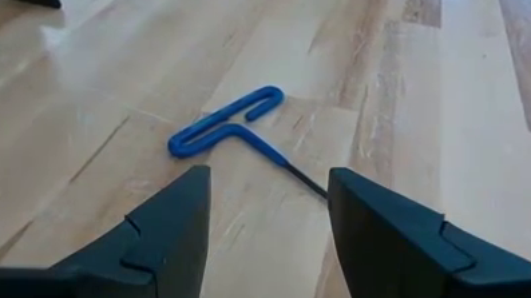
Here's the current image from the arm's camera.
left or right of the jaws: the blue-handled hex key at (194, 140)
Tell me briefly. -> For the blue-handled hex key at (194, 140), it's left.
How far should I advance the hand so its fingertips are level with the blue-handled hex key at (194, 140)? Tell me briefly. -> Around 11.9 centimeters forward.
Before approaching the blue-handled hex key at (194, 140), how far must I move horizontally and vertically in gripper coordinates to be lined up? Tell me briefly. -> It's 3.0 centimeters left and 3.9 centimeters down.
